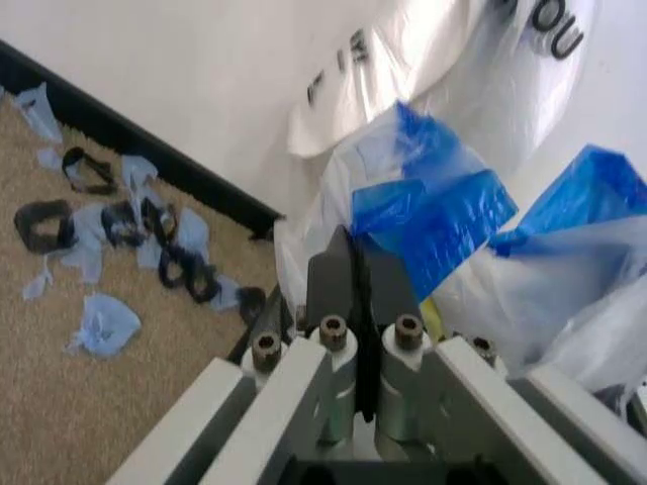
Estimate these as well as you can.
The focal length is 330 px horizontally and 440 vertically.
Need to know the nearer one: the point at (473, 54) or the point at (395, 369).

The point at (395, 369) sits closer.

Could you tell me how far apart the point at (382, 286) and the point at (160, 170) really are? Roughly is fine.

It comes to 49 centimeters.

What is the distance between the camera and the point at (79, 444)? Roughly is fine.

32 centimeters from the camera.

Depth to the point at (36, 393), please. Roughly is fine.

Looks like 32 centimeters.

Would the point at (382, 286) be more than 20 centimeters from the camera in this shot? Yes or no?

No.

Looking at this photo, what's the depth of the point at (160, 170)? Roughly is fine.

Estimated at 50 centimeters.

